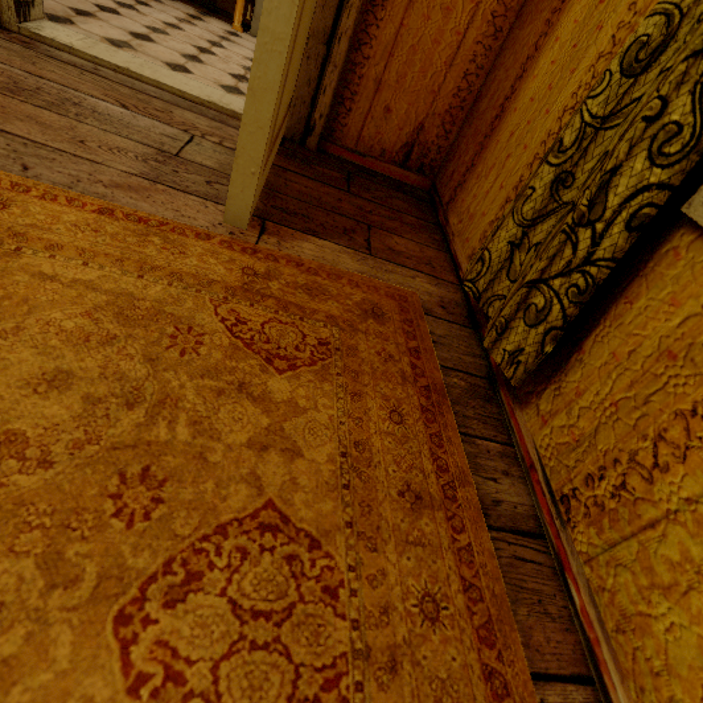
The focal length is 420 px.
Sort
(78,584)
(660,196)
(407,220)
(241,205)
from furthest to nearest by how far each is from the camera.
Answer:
1. (407,220)
2. (241,205)
3. (660,196)
4. (78,584)

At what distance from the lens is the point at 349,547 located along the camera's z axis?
0.72 metres

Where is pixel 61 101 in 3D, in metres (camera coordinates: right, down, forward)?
(-1.02, -0.88, 1.48)

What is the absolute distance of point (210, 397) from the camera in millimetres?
826

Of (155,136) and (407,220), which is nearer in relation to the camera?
(155,136)

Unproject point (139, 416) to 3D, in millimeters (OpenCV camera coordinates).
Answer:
(-372, 114, 744)

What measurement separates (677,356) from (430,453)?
49cm

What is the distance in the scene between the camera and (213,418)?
0.80 metres

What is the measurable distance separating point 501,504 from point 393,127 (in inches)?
71.1

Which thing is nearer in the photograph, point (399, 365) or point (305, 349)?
point (305, 349)

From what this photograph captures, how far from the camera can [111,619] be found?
541 millimetres

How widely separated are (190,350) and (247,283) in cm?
30

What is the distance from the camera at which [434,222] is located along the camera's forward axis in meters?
1.96

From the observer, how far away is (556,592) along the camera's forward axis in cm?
82

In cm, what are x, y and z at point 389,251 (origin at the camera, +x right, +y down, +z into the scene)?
(14, -38, 158)

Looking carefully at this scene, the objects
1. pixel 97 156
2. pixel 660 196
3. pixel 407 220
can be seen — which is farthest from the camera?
pixel 407 220

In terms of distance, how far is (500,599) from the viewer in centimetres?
75

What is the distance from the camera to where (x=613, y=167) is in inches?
31.8

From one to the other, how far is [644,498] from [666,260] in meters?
0.44

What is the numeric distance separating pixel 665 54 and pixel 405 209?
1200 millimetres

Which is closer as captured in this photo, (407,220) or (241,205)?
(241,205)

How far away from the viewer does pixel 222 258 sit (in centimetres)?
115

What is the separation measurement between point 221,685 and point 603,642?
63cm
